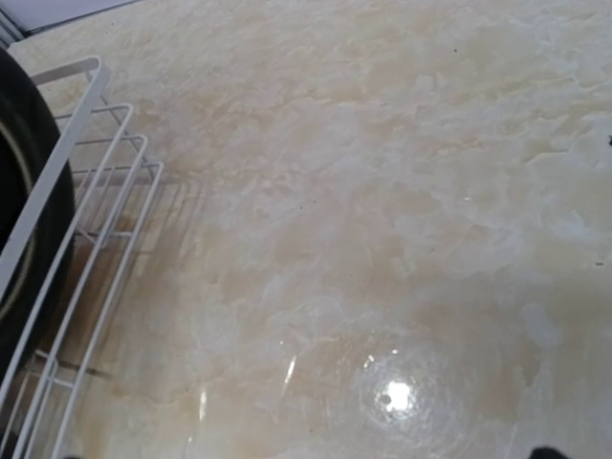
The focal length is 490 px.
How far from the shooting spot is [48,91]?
556 millimetres

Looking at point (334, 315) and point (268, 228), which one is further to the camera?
point (268, 228)

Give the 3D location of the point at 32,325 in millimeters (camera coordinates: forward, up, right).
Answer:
(245, -53, -147)

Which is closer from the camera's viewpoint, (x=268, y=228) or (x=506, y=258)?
(x=506, y=258)

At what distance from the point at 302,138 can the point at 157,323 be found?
16.2 centimetres

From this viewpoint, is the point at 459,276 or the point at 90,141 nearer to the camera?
the point at 459,276

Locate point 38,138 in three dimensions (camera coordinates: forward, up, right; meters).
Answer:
(0.262, 0.053, -0.153)

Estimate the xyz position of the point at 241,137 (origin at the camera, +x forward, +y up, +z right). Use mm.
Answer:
(371, 71, -46)

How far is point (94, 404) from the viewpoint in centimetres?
29.6

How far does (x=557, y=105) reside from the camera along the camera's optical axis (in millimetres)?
279

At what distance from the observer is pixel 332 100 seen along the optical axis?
1.159 ft

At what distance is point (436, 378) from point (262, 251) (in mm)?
134

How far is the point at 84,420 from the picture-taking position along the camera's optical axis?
293mm

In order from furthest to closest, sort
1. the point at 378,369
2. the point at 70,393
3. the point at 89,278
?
1. the point at 89,278
2. the point at 70,393
3. the point at 378,369

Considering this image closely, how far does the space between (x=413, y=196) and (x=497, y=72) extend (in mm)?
112

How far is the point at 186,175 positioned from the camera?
0.372m

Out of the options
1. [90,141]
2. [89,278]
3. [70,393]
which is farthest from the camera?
[90,141]

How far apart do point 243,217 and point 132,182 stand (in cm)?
12.4

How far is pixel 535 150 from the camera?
0.271 meters

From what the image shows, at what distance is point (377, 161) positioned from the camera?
310mm

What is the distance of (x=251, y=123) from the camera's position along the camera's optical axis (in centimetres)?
37.4

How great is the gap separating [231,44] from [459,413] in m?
0.374

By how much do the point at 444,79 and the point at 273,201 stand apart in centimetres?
14.6
